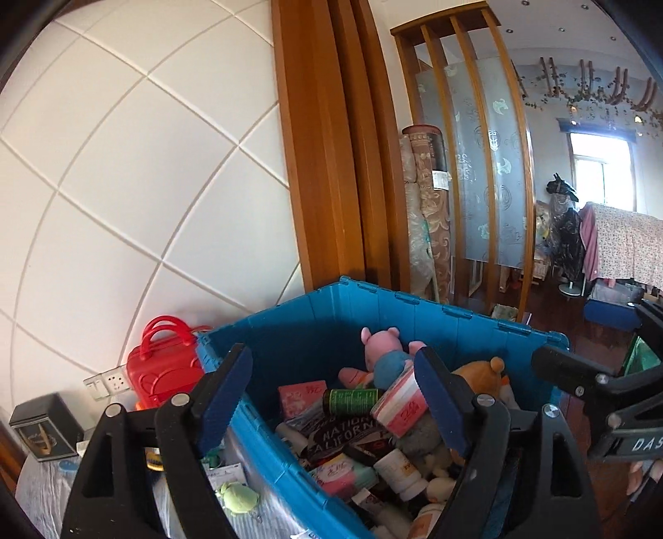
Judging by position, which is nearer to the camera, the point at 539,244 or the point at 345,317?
the point at 345,317

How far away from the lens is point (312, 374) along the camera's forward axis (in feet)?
2.158

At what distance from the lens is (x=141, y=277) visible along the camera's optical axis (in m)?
0.577

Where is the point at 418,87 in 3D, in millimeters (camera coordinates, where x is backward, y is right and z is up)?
(-1146, 534, 1169)

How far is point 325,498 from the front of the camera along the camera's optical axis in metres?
0.153

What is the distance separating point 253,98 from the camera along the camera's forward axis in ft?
2.173

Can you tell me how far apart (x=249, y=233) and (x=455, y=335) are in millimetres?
649

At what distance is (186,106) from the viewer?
21.25 inches

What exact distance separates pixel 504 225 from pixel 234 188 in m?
1.266

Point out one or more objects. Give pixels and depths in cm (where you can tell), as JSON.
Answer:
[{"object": "pink pig plush", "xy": [383, 352], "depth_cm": 50.6}, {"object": "wall socket", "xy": [112, 379]}, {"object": "green-capped bottle", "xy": [352, 401], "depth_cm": 40.7}, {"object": "red toy handbag", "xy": [163, 368], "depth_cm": 51.1}, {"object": "black box", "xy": [43, 426]}, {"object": "blue plastic bin", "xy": [414, 302], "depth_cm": 50.4}]

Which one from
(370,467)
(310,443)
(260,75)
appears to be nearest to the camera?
(370,467)

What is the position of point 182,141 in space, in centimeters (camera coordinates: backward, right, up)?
(-57.1, -42.9, 40.5)

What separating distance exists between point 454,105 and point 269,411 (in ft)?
5.340

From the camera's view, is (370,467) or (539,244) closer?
(370,467)

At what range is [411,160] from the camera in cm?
104.3

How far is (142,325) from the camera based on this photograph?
595 mm

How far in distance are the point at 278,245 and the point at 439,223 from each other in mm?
775

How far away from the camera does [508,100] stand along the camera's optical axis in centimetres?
79.6
